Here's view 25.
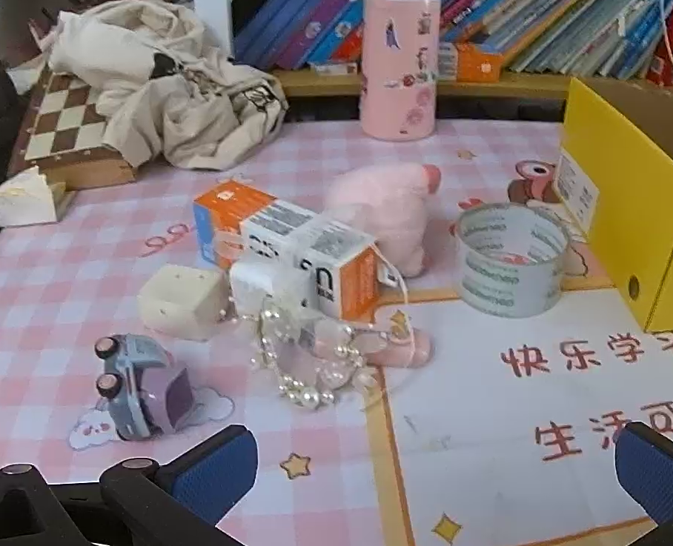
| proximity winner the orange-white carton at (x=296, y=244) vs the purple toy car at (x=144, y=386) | The purple toy car. |
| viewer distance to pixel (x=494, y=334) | 0.35 meters. |
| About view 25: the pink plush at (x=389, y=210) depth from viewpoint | 0.37 meters. |
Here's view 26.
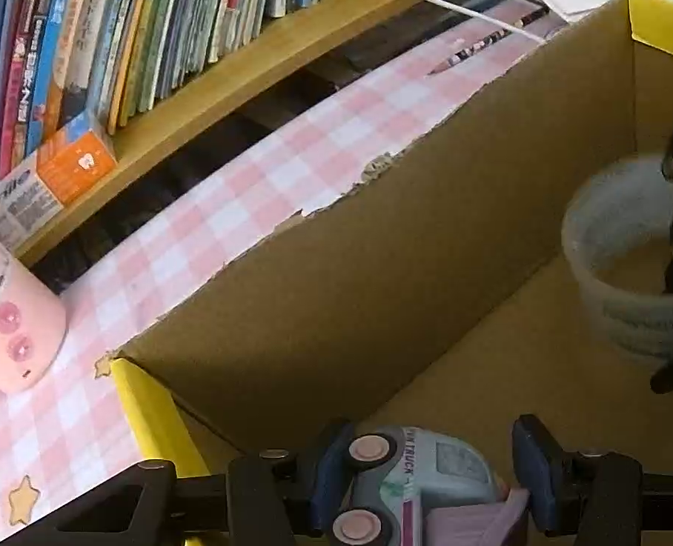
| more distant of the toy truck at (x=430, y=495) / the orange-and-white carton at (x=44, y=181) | The orange-and-white carton. |
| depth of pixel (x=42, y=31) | 0.38 meters. |
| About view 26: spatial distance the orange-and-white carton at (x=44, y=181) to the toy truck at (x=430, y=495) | 0.40 meters. |
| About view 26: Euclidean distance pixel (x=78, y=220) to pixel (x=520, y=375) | 0.36 meters. |
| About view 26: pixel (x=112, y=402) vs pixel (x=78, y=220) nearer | Pixel (x=112, y=402). |
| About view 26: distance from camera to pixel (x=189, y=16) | 0.43 meters. |
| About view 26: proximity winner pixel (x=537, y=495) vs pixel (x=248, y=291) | Pixel (x=537, y=495). |
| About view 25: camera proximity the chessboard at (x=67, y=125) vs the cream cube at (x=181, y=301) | The cream cube. |
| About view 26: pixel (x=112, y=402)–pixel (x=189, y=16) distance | 0.32 meters. |
